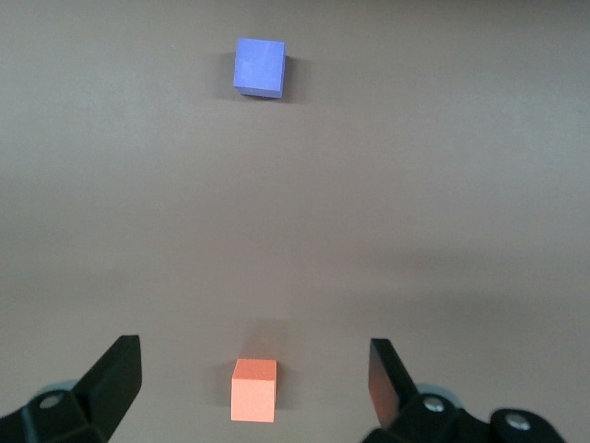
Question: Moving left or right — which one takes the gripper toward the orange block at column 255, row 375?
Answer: left

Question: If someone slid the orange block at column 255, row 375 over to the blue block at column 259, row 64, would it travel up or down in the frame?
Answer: up

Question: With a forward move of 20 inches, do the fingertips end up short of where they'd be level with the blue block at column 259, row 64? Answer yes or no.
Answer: no

